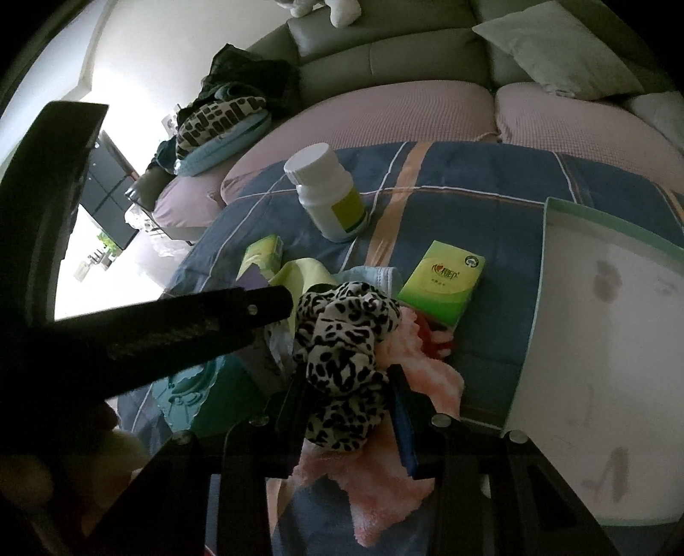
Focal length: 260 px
camera range to the pink fluffy cloth near <385, 462> (inches)	4.1
camera-to-spot at <537, 303> distance (inches)	5.1
larger camera distance the spot at <524, 134> or the spot at <181, 125>	spot at <181, 125>
the spot at <159, 278> or the spot at <402, 508> farther away	spot at <159, 278>
the spot at <390, 512> distance from lens (inches)	3.6
line length the pink fluffy cloth near <385, 462> to the spot at <402, 508> (inches)	1.0
